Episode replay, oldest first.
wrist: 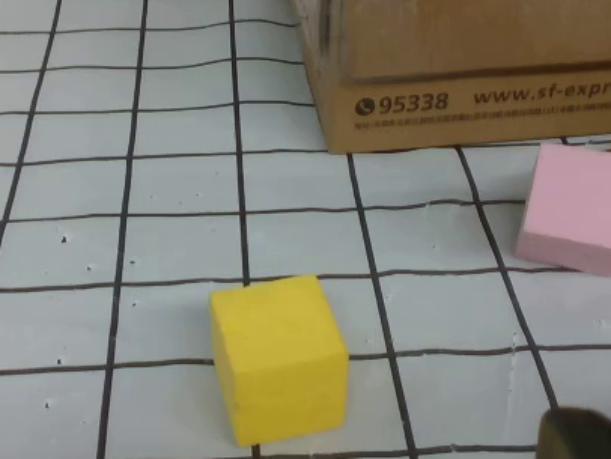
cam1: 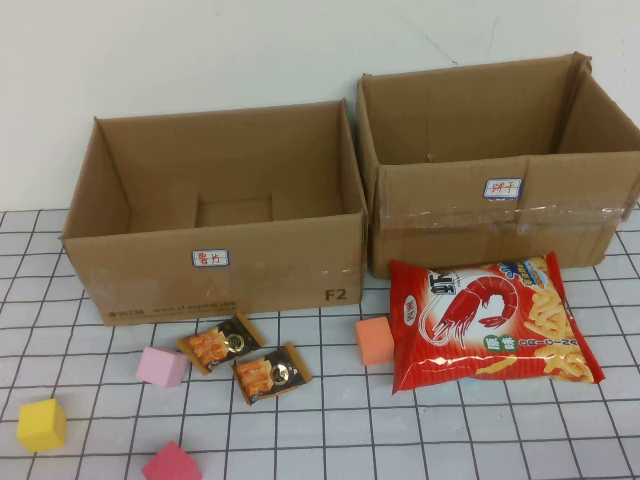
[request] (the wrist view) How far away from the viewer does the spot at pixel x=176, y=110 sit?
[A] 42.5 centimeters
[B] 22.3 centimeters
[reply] A
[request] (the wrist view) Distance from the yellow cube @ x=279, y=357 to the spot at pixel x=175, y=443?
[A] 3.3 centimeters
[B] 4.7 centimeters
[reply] B
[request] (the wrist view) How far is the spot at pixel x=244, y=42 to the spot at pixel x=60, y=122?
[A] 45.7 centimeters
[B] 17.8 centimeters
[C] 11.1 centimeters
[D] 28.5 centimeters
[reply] C
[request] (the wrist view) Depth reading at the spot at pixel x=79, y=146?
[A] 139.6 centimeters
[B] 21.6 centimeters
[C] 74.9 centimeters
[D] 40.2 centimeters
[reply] D
